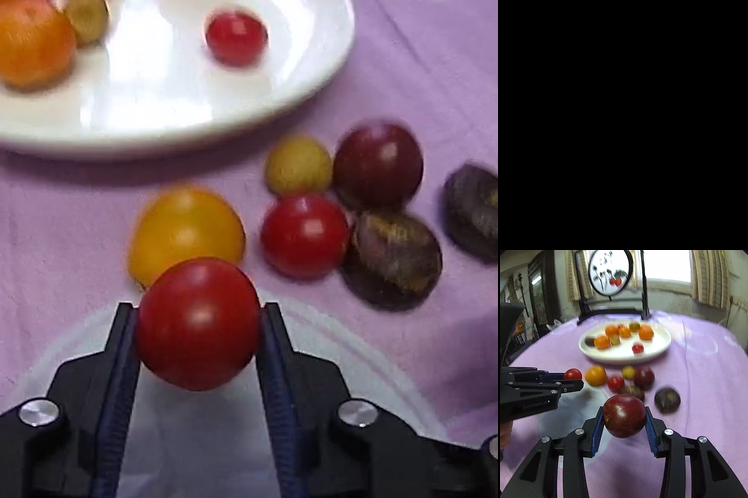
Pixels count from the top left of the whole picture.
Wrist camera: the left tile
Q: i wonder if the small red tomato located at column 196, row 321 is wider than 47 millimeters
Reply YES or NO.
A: NO
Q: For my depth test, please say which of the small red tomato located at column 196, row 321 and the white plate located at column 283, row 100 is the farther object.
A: The white plate
